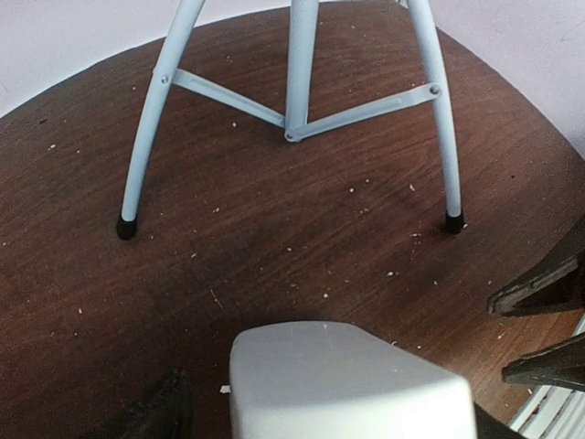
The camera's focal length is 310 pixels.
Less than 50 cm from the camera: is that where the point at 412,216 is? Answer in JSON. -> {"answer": true}
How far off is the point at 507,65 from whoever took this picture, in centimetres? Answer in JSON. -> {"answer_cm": 48.5}
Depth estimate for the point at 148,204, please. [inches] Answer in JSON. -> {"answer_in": 10.9}
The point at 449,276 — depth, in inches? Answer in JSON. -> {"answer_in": 10.3}
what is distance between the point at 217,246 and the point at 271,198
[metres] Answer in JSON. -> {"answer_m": 0.069}
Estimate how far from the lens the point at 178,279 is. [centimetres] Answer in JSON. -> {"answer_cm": 24.4}
